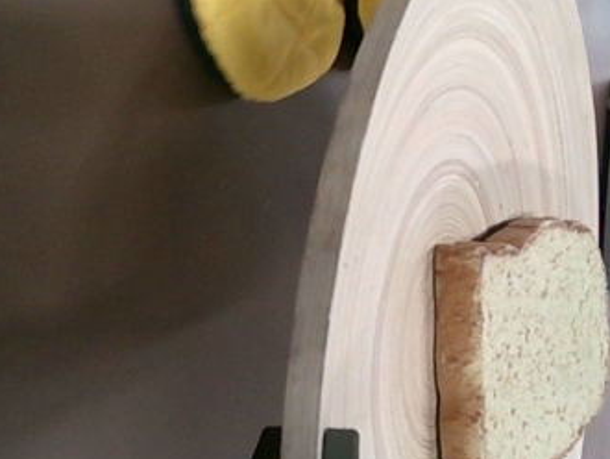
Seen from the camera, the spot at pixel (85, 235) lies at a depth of 23 centimeters.
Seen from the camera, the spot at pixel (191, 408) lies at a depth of 28 centimeters.
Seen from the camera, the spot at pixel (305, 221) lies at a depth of 33 centimeters.
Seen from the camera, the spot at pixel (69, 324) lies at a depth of 23 centimeters.
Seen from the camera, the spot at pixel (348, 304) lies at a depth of 19 centimeters.
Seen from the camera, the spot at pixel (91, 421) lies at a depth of 24 centimeters.
